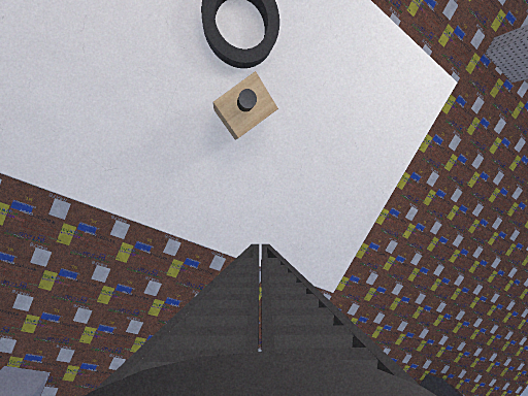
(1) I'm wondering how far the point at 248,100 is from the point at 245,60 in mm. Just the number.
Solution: 97
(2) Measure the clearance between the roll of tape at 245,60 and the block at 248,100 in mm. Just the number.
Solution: 24
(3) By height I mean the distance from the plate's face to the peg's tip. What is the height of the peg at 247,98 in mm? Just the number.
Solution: 27
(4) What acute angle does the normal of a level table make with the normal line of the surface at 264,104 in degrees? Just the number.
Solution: 0
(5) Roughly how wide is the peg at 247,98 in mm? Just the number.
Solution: 23
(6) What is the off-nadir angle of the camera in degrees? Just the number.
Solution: 18
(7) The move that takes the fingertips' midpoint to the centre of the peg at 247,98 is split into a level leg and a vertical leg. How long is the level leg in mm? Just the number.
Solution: 125
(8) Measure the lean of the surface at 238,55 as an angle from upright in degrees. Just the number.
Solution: 89
